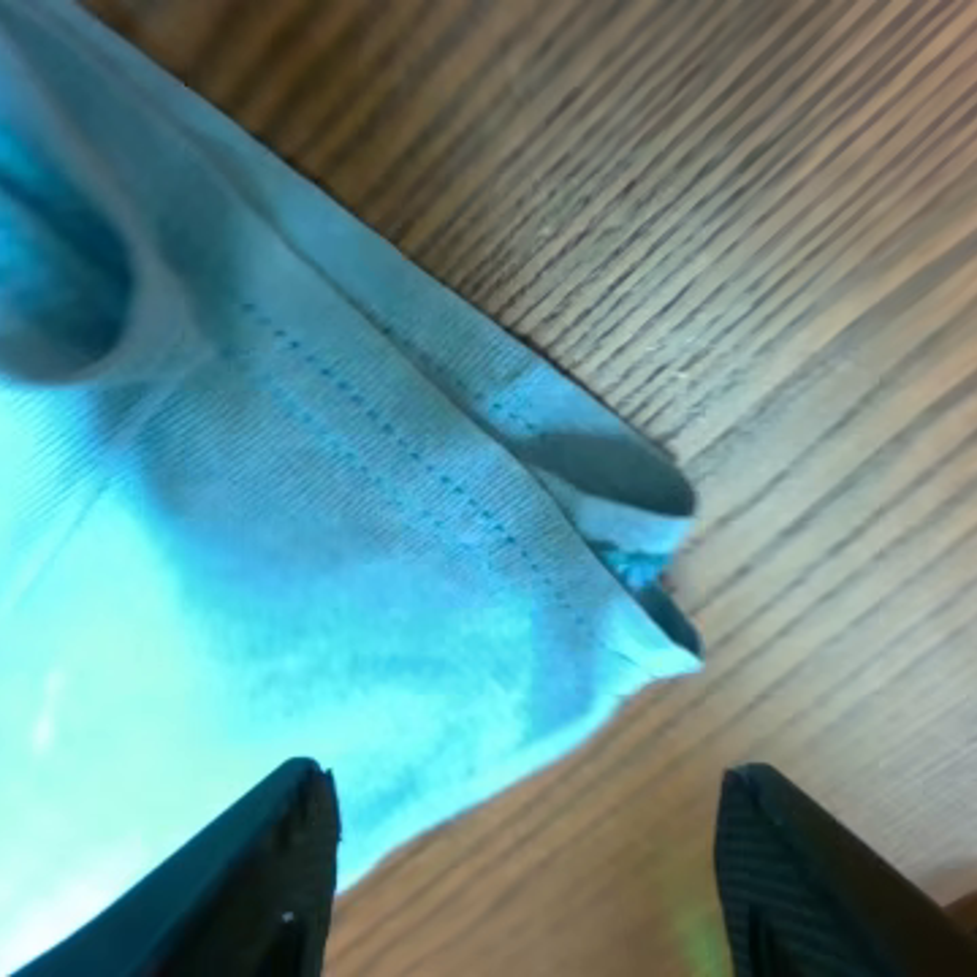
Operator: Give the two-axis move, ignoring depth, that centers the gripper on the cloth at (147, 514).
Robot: Left 54 millimeters; up 15 millimeters.
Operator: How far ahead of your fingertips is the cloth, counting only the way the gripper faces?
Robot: 41 millimeters.
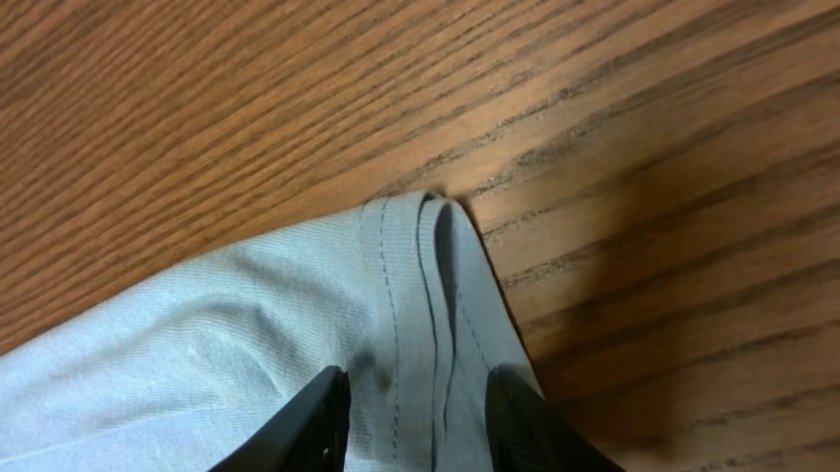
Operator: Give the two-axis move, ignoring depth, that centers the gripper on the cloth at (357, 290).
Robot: Left 15 millimeters; up 14 millimeters.
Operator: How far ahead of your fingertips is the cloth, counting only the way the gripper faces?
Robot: 19 millimeters.
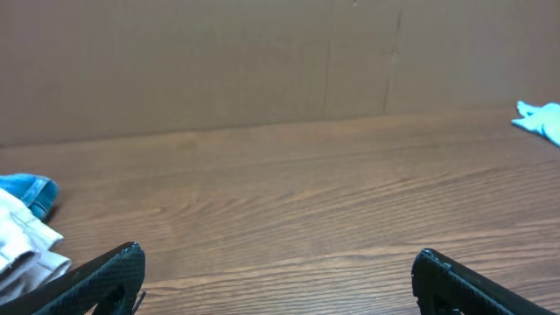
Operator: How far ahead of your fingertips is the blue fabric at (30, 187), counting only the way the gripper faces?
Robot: 224 millimeters.
